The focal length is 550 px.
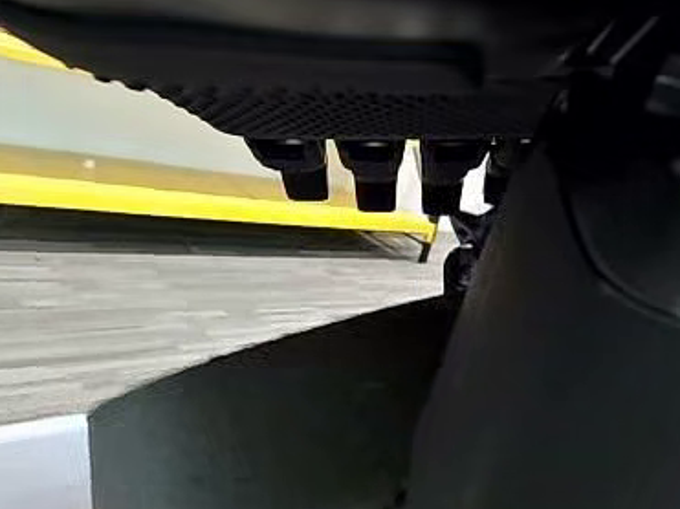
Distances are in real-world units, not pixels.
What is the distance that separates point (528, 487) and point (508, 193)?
3.5 cm

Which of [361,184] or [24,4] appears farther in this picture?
[361,184]

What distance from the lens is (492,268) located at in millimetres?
66

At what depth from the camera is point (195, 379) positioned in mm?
114

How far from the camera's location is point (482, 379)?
2.60 inches

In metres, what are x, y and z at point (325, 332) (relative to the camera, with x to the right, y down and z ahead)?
(-0.003, 0.015, 0.110)

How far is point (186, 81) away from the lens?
2.51 inches

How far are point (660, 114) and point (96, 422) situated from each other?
0.113m

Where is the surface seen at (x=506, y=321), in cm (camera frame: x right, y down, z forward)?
(1.9, 0.8, 6.3)

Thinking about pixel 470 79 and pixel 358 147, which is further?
pixel 358 147

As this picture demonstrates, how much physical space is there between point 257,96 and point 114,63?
25 mm

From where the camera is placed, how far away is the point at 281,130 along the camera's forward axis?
9.7cm

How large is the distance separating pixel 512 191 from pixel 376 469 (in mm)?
52

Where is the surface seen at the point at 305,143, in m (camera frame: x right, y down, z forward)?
(-0.007, -0.024, 0.124)

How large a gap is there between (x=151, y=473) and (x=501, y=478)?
0.067 metres

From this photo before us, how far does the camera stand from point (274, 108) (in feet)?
0.291

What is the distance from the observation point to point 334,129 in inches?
3.59

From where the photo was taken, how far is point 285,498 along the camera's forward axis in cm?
9.4

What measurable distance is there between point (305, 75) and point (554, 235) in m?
0.032

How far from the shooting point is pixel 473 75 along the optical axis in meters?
0.057

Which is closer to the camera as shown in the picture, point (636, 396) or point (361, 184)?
point (636, 396)
